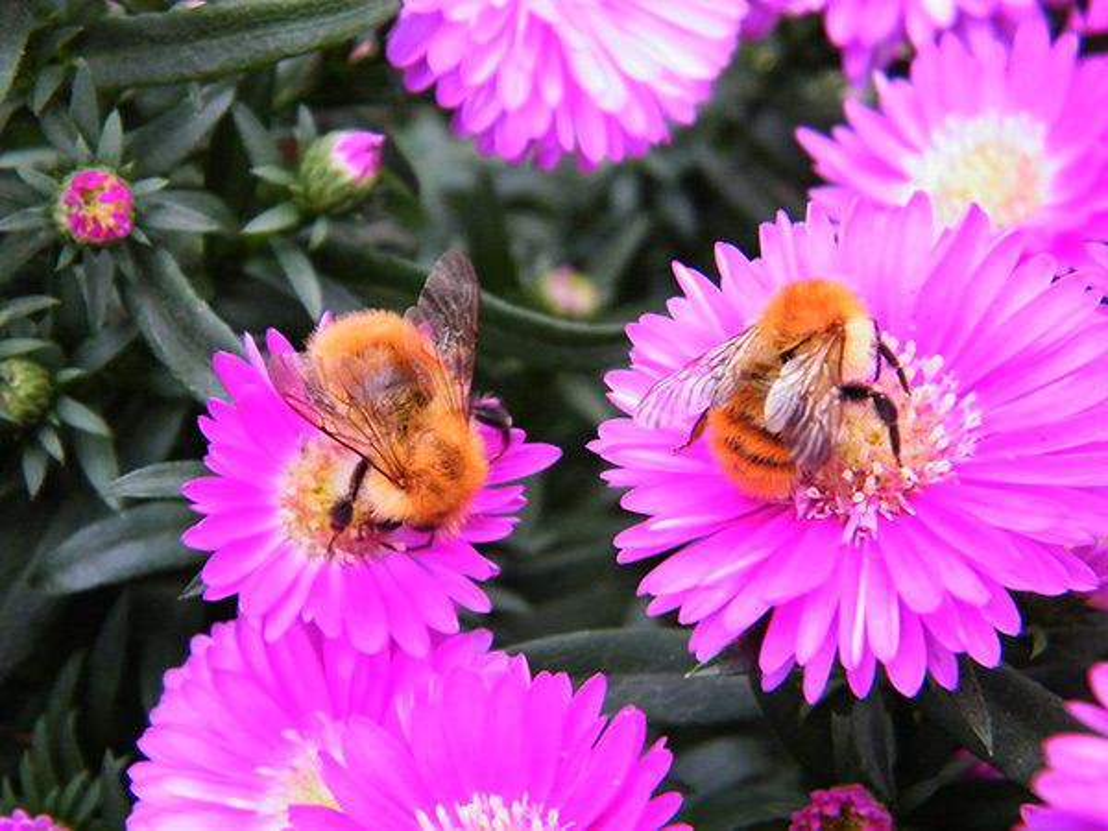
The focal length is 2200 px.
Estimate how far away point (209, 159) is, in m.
0.172
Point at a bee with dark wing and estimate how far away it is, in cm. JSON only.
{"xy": [401, 403], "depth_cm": 14.3}
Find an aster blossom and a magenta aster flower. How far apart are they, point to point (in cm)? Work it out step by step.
Aster blossom: pixel (497, 761), depth ≈ 13.9 cm
Magenta aster flower: pixel (865, 503), depth ≈ 14.2 cm
Difference across the image ≈ 2.9 cm
Depth difference = 14.2 − 13.9 = 0.3 cm
Total distance = √(difference across the image² + depth difference²) = √(2.9² + 0.3²) = 2.9 cm
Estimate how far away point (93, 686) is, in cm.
17.0
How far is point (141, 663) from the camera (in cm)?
17.2
